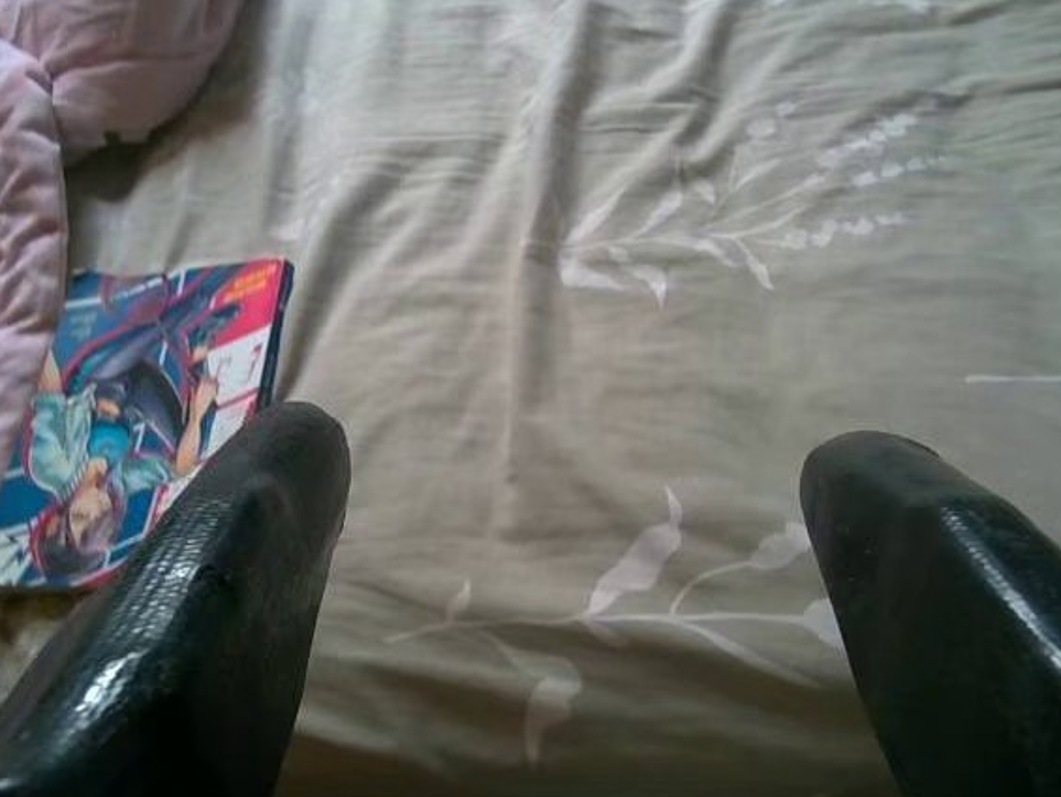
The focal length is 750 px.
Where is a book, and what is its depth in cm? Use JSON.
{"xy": [162, 361], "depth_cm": 45.8}
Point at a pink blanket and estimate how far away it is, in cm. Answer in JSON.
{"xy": [44, 61], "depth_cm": 54.1}
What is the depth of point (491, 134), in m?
0.500
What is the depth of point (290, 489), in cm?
7.8
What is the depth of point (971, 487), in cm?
7.5
